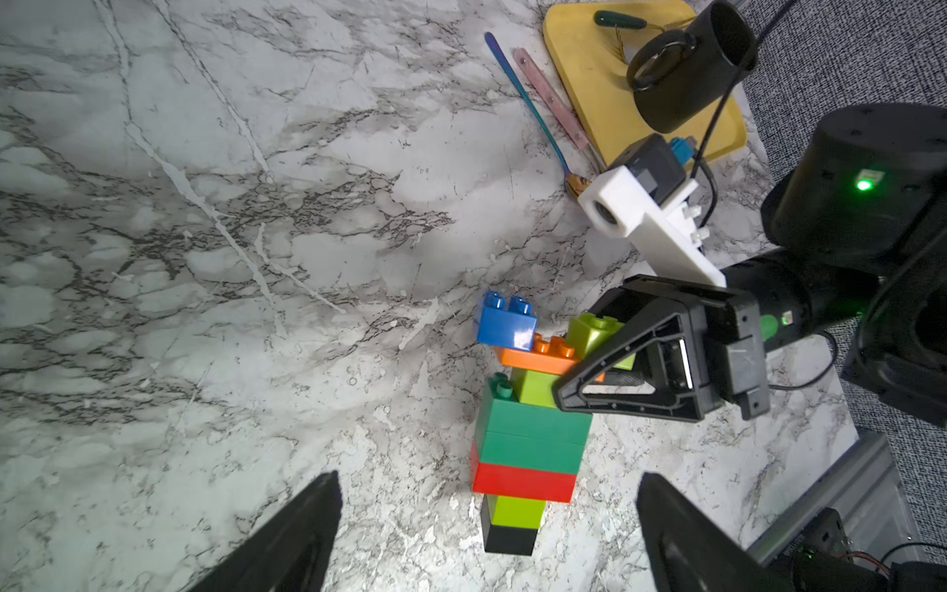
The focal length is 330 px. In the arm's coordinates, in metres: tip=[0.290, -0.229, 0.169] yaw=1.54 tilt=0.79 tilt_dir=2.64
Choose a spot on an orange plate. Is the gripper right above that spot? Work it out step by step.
Orange plate: pixel (538, 358)
Where the gripper would land: (391, 424)
Offset right in the picture ≈ 0.061 m
Offset up in the picture ≈ 0.039 m
Picture right, in the arm's axes = (cos(yaw), sin(yaw)) = (cos(1.54), sin(1.54)) = (0.031, 1.000)
Picture up, in the arm's axes = (-sin(yaw), cos(yaw)) = (-1.000, 0.031)
Move = offset right × picture right + offset up × picture up = 0.061 × (0.031, 1.000) + 0.039 × (-1.000, 0.031) = (-0.037, 0.062) m
Target = tip + move = (0.290, -0.229) + (-0.037, 0.062) = (0.253, -0.167) m
Distance to move = √((-0.037)² + 0.062²) = 0.072 m
Lined up (within 0.02 m)? 0.072 ≥ 0.02, so no
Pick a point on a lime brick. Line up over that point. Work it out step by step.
Lime brick: pixel (595, 333)
Where the gripper would land: (391, 424)
Offset right in the picture ≈ 0.088 m
Offset up in the picture ≈ 0.052 m
Picture right, in the arm's axes = (cos(yaw), sin(yaw)) = (cos(1.54), sin(1.54)) = (0.031, 1.000)
Picture up, in the arm's axes = (-sin(yaw), cos(yaw)) = (-1.000, 0.031)
Move = offset right × picture right + offset up × picture up = 0.088 × (0.031, 1.000) + 0.052 × (-1.000, 0.031) = (-0.049, 0.090) m
Target = tip + move = (0.290, -0.229) + (-0.049, 0.090) = (0.241, -0.139) m
Distance to move = √((-0.049)² + 0.090²) = 0.102 m
Lined up already (within 0.02 m)? 0.102 ≥ 0.02, so no
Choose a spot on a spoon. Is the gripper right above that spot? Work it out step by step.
Spoon: pixel (528, 102)
Where the gripper would land: (391, 424)
Offset right in the picture ≈ 0.115 m
Offset up in the picture ≈ 0.281 m
Picture right, in the arm's axes = (cos(yaw), sin(yaw)) = (cos(1.54), sin(1.54)) = (0.031, 1.000)
Picture up, in the arm's axes = (-sin(yaw), cos(yaw)) = (-1.000, 0.031)
Move = offset right × picture right + offset up × picture up = 0.115 × (0.031, 1.000) + 0.281 × (-1.000, 0.031) = (-0.277, 0.124) m
Target = tip + move = (0.290, -0.229) + (-0.277, 0.124) = (0.013, -0.105) m
Distance to move = √((-0.277)² + 0.124²) = 0.303 m
Lined up (within 0.02 m)? 0.303 ≥ 0.02, so no
